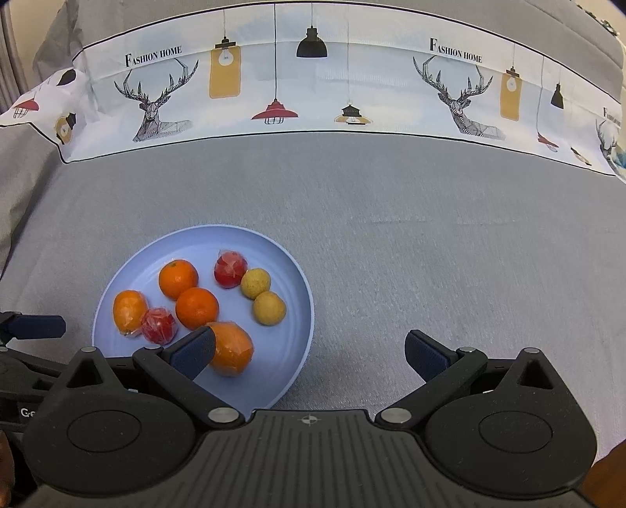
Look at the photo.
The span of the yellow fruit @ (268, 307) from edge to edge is 2.7 centimeters.
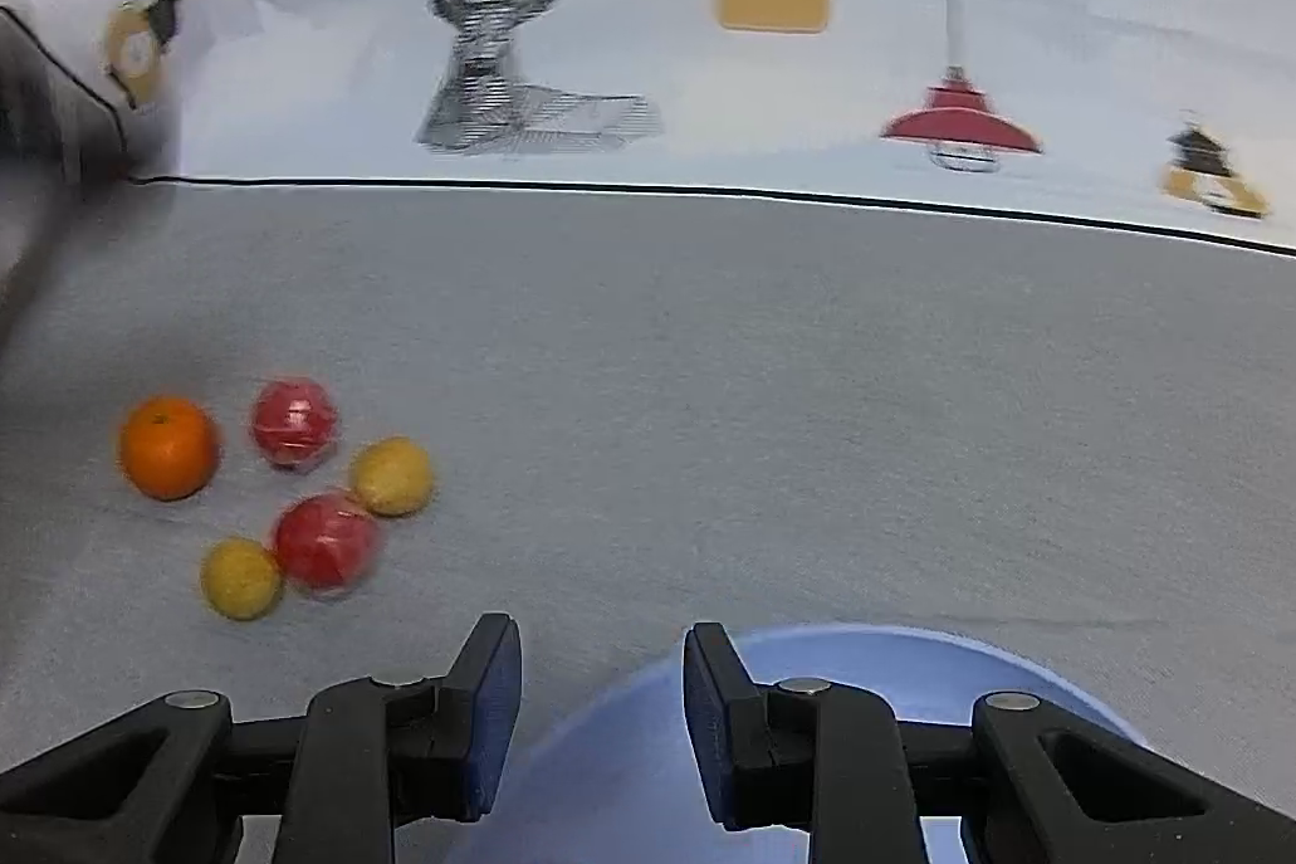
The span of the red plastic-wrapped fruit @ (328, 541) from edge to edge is 3.2 centimeters.
